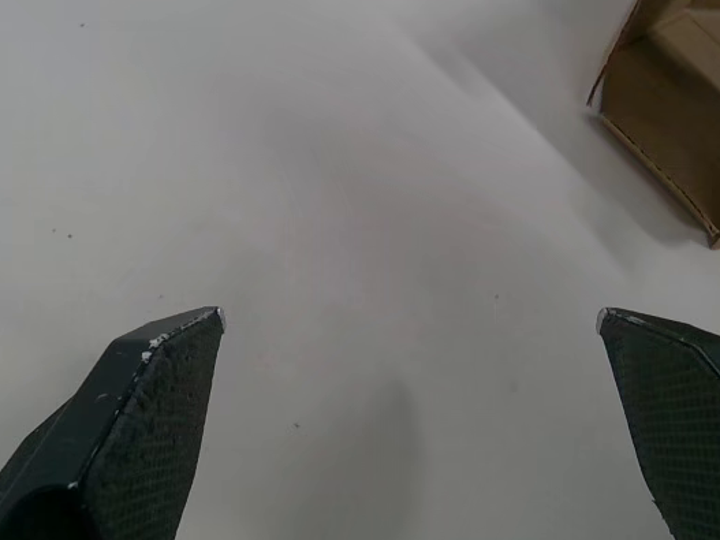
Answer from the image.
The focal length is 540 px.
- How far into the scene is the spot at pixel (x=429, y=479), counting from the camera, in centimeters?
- The camera is 12.4cm from the spot at pixel (x=429, y=479).
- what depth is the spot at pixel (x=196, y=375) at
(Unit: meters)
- The depth is 0.085m.
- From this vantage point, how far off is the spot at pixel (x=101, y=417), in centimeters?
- Close to 6.1cm.
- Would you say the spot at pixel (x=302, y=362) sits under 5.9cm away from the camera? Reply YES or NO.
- NO.
